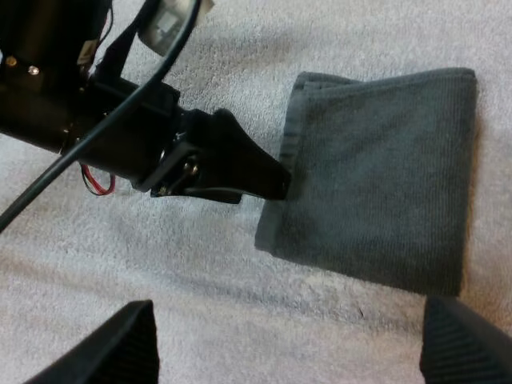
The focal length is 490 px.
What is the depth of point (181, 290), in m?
0.378
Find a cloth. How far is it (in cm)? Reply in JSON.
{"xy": [378, 152], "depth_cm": 34.4}
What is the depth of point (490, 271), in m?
0.312
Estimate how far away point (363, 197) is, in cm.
34.2
